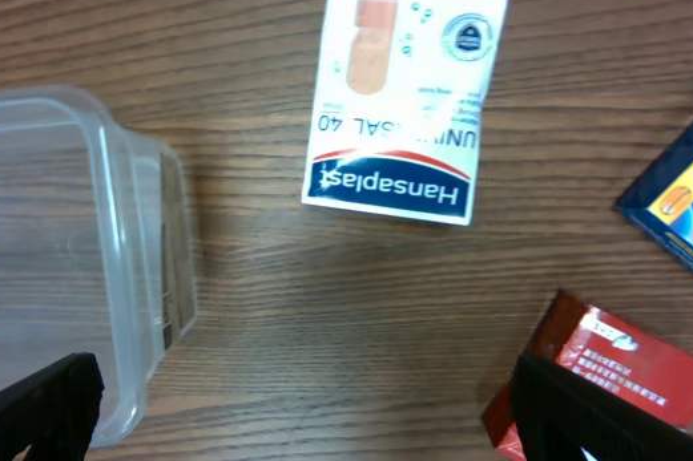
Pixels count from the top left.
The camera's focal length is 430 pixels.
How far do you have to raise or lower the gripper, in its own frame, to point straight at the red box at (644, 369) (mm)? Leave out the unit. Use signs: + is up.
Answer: -78
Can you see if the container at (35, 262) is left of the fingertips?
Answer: Yes
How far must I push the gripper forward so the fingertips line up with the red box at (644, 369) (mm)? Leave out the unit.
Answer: 84
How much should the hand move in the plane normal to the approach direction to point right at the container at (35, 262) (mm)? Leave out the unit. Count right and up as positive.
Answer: -164, -63
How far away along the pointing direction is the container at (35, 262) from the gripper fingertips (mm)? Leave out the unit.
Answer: 157
